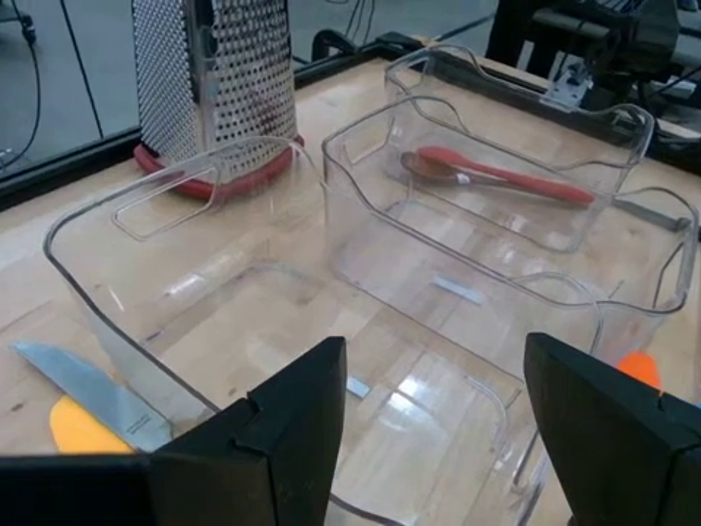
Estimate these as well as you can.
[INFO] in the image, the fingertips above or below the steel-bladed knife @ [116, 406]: above
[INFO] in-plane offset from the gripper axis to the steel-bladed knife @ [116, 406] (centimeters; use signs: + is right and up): -17, -12
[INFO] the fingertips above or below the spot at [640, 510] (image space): above
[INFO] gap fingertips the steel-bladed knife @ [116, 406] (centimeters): 25
